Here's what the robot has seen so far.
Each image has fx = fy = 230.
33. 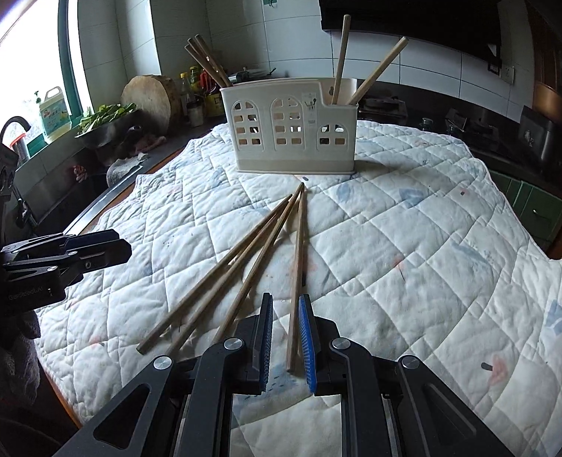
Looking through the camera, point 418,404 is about 42 mm away.
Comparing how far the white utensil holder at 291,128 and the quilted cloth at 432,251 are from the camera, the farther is the white utensil holder.
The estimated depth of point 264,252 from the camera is 212 mm.
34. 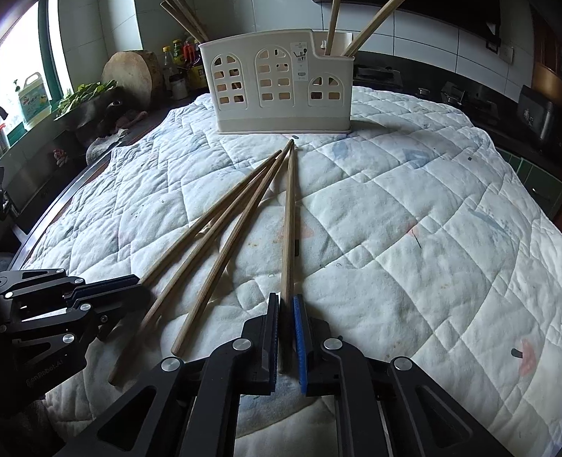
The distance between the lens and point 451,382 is 76 mm.
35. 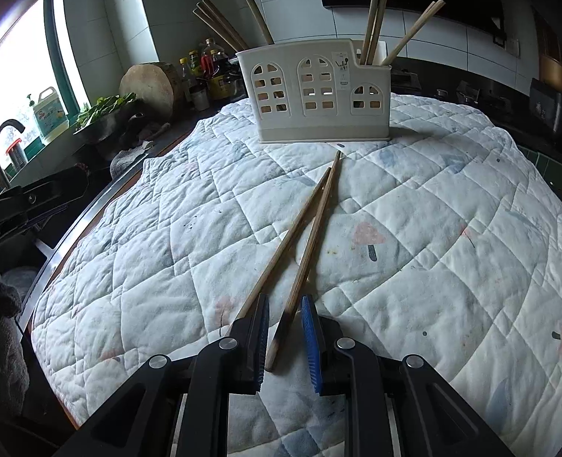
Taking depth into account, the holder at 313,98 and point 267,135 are 87 mm apart.
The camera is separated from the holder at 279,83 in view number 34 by 241 mm.
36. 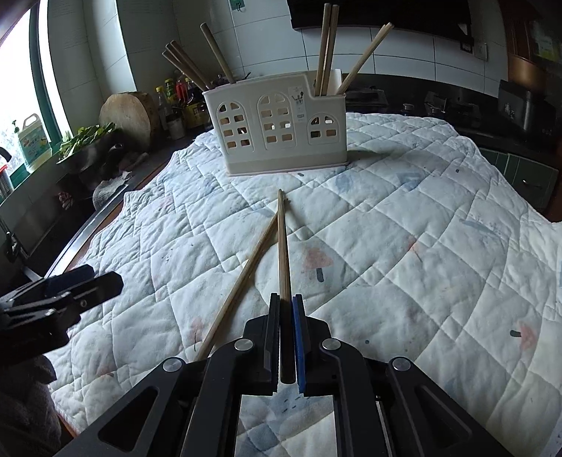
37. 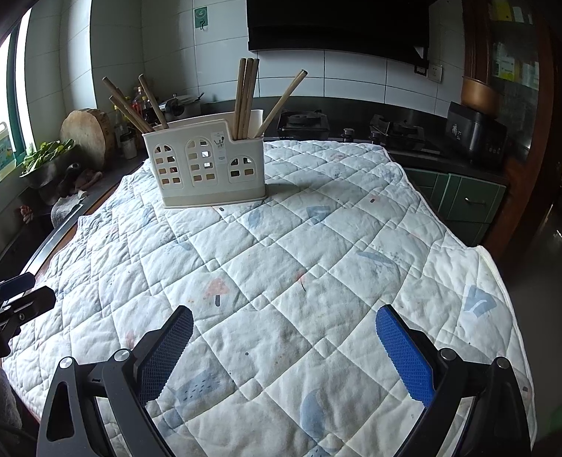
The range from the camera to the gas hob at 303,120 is 840 mm.
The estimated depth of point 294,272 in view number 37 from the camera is 252 mm.
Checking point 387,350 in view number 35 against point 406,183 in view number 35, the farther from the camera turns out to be point 406,183 in view number 35.
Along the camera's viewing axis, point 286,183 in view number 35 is 231 mm out.
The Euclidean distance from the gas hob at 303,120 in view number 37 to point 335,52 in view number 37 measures 477 mm.
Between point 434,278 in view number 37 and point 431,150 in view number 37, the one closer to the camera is point 434,278 in view number 37.
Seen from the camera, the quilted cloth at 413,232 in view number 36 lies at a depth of 198 mm.
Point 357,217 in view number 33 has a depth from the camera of 249 mm.
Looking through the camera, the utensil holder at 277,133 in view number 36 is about 297 mm away.
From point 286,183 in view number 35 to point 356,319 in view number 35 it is 153 mm.
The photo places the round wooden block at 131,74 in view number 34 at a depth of 541 mm.
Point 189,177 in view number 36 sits 394 mm from the camera.
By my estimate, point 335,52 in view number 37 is 860 mm from the camera.
